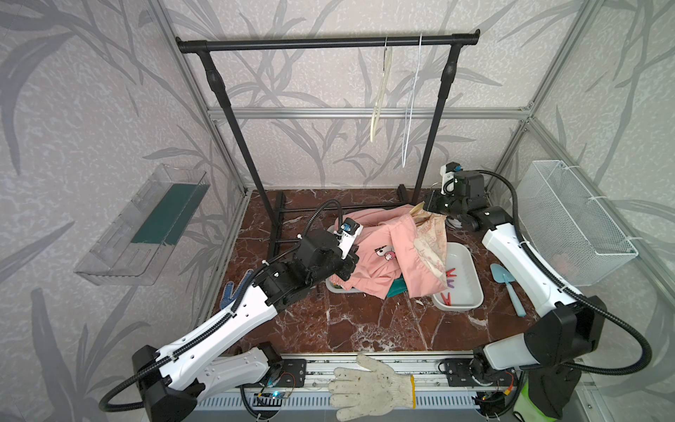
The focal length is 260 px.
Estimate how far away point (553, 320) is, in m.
0.41
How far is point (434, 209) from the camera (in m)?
0.72
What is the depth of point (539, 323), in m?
0.44
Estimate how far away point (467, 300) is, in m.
0.89
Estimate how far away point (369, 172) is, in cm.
121.1
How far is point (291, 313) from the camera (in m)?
0.87
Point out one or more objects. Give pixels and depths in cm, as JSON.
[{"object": "red clothespin", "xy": [446, 300], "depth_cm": 88.2}]
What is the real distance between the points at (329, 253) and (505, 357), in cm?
46.8
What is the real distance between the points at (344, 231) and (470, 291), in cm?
58.9
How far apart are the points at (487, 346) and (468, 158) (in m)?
0.79
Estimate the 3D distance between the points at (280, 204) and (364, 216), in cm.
42.6
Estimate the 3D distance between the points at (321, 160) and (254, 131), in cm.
29.6
